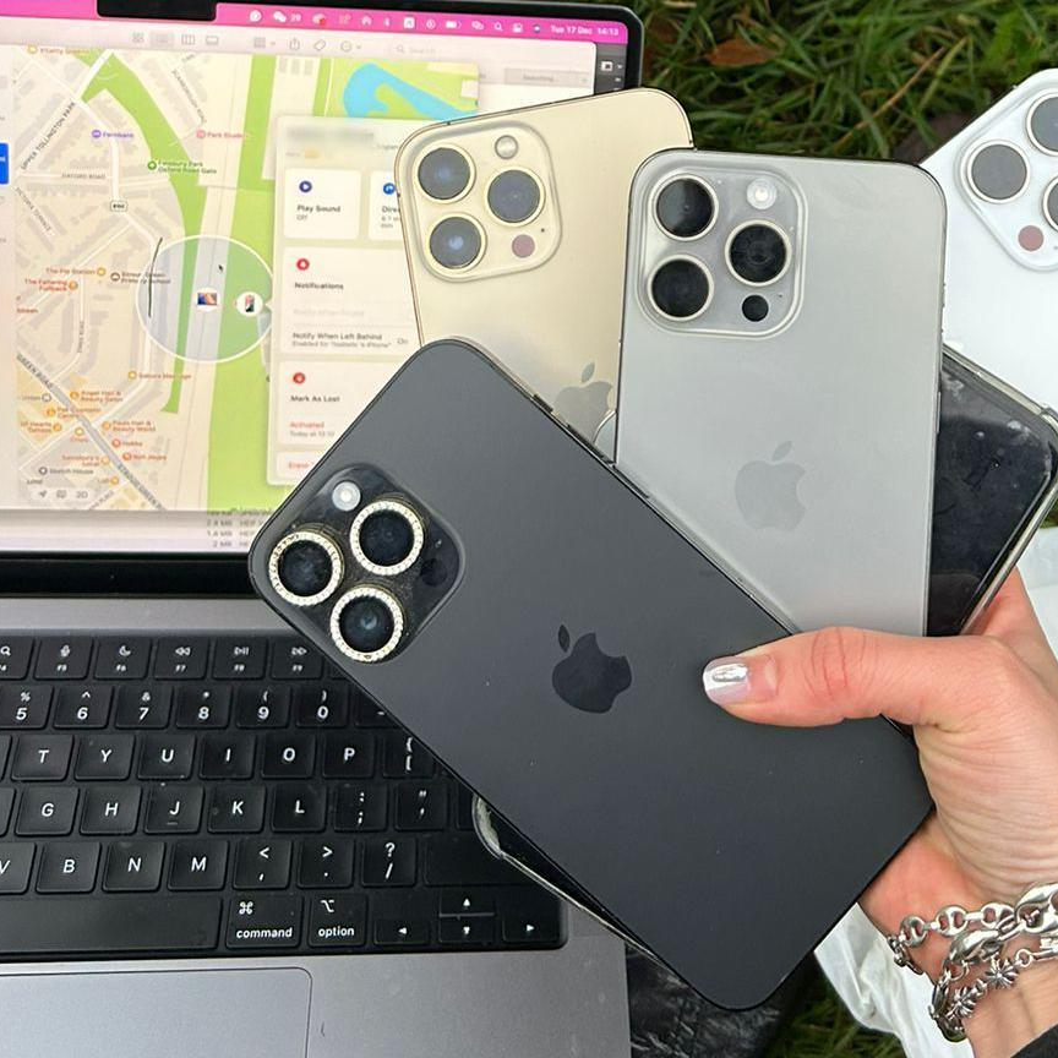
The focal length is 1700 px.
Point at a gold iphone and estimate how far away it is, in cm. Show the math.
Pixel: (533, 235)
Edges: (522, 382), (547, 104)
Size in pixels = √((547 - 522)² + (382 - 104)²) = 279 px
Real size ≈ 7.1 cm
Depth = focal length · real size / size in pixels = 1700 · 7.1 / 279 = 43.3 cm
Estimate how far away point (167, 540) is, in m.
0.470
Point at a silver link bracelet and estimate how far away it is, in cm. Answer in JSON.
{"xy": [1048, 928], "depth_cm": 39.7}
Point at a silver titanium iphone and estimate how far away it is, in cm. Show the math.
Pixel: (789, 374)
Edges: (751, 154), (834, 622)
Size in pixels = √((834 - 751)² + (622 - 154)²) = 475 px
Real size ≈ 11.3 cm
Depth = focal length · real size / size in pixels = 1700 · 11.3 / 475 = 40.4 cm
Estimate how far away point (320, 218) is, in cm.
46.0
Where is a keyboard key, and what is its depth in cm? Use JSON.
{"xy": [53, 927], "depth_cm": 43.6}
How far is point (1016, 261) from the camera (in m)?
0.448
